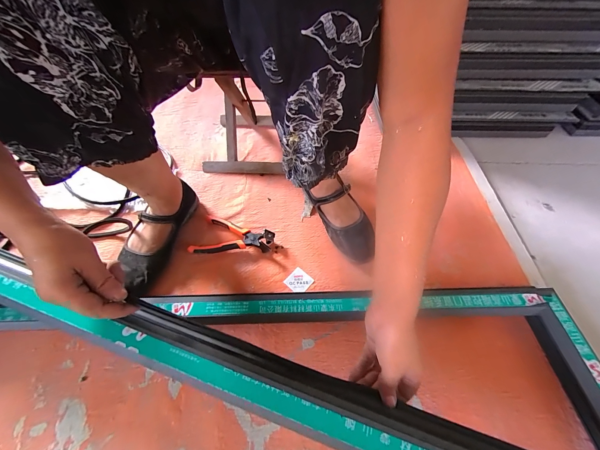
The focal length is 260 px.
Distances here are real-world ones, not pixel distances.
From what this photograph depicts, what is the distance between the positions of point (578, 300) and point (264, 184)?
681 mm

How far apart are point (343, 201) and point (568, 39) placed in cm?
67.1

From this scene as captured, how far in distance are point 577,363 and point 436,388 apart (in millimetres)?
194

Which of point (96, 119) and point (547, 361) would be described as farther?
point (547, 361)

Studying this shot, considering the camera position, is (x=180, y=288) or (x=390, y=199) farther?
(x=180, y=288)

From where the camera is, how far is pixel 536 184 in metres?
0.682

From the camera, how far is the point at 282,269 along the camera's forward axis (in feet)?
1.680

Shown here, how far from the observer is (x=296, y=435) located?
35.8cm

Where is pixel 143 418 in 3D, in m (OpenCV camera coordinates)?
(-0.224, 0.278, 0.370)

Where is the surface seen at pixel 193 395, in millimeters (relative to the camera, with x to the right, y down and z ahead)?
(-159, 256, 385)

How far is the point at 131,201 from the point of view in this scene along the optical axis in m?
0.602

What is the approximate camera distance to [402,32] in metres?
0.200

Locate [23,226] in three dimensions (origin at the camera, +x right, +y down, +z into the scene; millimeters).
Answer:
(-288, 1, 268)

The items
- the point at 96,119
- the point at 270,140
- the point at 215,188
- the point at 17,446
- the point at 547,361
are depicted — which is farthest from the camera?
the point at 270,140

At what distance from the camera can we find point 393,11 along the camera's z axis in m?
0.189

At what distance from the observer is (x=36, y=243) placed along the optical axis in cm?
26.8

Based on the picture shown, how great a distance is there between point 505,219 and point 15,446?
949 millimetres

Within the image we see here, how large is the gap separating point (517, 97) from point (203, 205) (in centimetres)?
85.1

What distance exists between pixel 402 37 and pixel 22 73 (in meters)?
0.297

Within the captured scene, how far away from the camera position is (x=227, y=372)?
0.292 metres

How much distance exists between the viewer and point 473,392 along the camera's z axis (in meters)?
0.393

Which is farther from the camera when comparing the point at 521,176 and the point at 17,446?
the point at 521,176

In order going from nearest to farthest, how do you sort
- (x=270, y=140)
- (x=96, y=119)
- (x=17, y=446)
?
(x=96, y=119) < (x=17, y=446) < (x=270, y=140)
